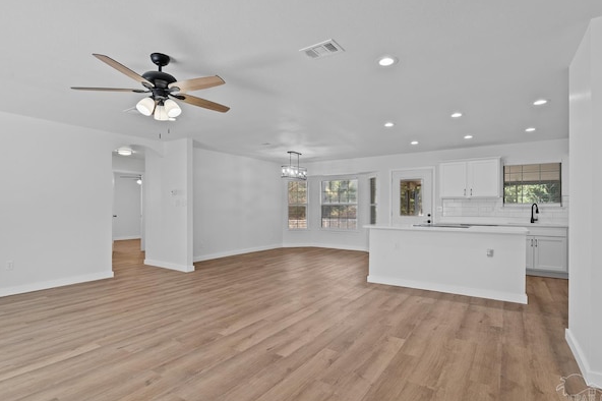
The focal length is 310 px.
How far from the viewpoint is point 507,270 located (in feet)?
13.2

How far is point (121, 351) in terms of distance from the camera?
2.72m

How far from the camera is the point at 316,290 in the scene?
15.0ft

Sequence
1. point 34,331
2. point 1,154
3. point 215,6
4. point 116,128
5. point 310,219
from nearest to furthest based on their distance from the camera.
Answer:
point 215,6 → point 34,331 → point 1,154 → point 116,128 → point 310,219

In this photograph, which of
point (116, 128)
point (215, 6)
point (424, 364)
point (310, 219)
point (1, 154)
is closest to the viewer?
point (215, 6)

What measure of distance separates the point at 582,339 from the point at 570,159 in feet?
4.87

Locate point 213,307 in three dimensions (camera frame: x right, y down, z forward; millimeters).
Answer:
(-1087, 1331, 3847)

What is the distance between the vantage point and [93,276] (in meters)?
5.35

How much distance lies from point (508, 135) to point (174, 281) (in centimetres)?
644

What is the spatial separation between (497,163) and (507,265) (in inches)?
111

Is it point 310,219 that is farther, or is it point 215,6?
point 310,219

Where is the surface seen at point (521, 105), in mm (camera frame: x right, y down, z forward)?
(2847, -1227, 3960)

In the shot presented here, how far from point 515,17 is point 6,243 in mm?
6384

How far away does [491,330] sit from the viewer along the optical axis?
10.2 ft

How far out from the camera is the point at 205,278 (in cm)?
542

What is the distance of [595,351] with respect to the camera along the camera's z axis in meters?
2.12

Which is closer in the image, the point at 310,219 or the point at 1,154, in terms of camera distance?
the point at 1,154

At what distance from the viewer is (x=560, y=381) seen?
2.19 m

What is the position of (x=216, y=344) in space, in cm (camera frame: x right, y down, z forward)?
(-77, 131, 283)

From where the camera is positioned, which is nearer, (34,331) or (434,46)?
(434,46)

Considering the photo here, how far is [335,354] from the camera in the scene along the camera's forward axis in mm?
2606

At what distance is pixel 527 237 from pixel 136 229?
11821 mm

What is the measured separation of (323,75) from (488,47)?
4.70 ft
